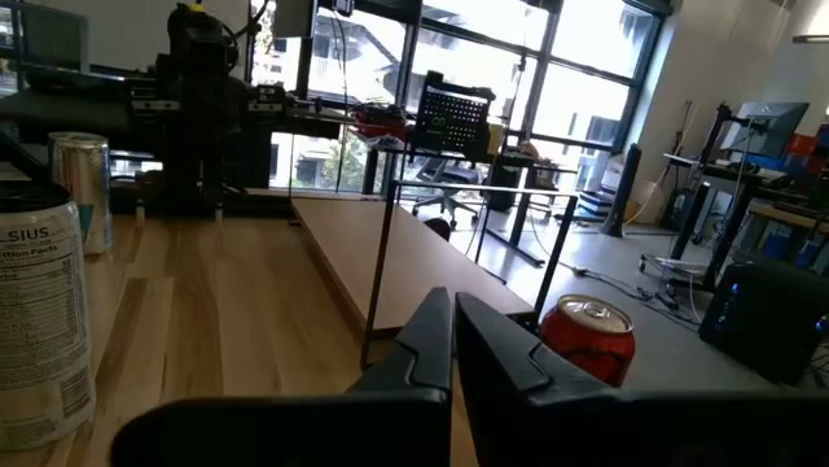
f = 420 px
<question>Tell me whether the hand should shift up or down, as the wrist camera sees it, to point at the glossy red metal can.</question>
<answer>Down</answer>
<question>Report the distance the glossy red metal can lies ahead of the fingertips along the gripper's heading.</question>
<answer>150 mm</answer>
<question>What's the left-right separation from the fingertips to the glossy red metal can?</question>
<answer>101 mm to the right</answer>
